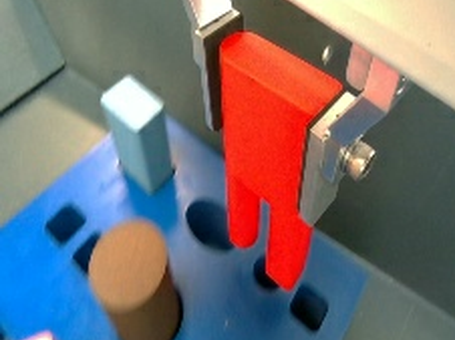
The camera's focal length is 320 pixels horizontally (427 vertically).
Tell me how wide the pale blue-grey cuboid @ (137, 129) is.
About 4.2 centimetres.

